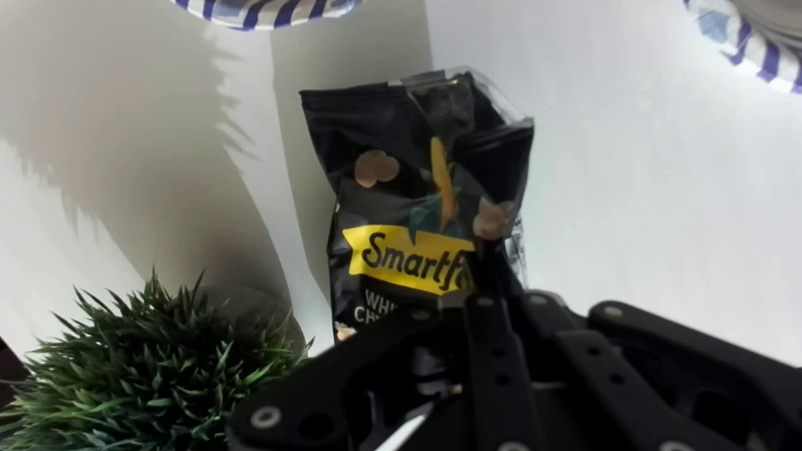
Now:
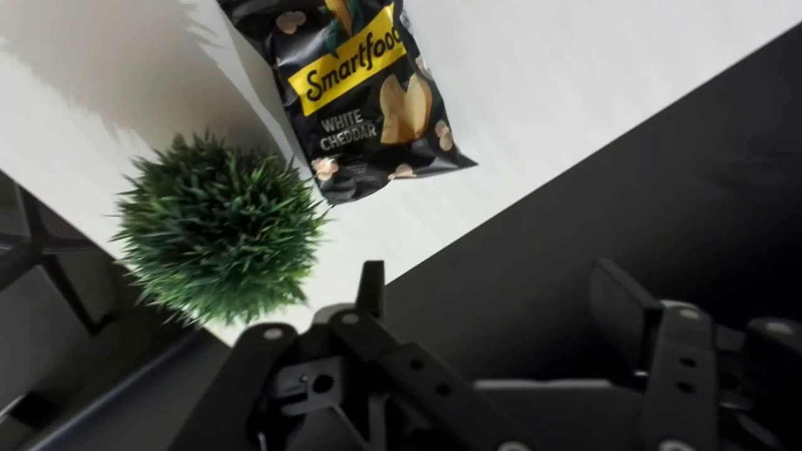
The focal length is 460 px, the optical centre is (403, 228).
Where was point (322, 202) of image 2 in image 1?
hidden
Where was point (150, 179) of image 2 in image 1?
[95, 345]
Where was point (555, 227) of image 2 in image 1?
out of view
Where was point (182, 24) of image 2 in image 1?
[212, 117]
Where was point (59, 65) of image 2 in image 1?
[28, 120]
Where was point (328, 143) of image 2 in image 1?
[364, 315]
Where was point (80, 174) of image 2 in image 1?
[12, 254]
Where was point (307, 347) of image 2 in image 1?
on the gripper
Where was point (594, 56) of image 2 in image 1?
[730, 295]
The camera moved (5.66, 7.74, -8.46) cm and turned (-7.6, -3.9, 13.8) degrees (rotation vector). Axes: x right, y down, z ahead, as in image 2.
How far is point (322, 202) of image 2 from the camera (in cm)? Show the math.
Same point in image 1: hidden, so can't triangulate
Estimated depth ≈ 38.3 cm
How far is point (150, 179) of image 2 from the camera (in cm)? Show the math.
Same point in image 1: (95, 345)
Lens distortion: small
Corrected for the turn = (95, 345) rotated by (7.6, 3.9, -13.8) degrees = (174, 340)
Disparity in y = 340 - 179 = 161 px
Pixels from centre = 340 - 228 = 112 px
Depth = (focal length · move down - pixels from centre · move ahead) / disparity = (460 · 7.74 - 112 · (-8.46)) / 161 = (3560.4 - (-947.52)) / 161 = 4507.92 / 161 = 28.0 cm
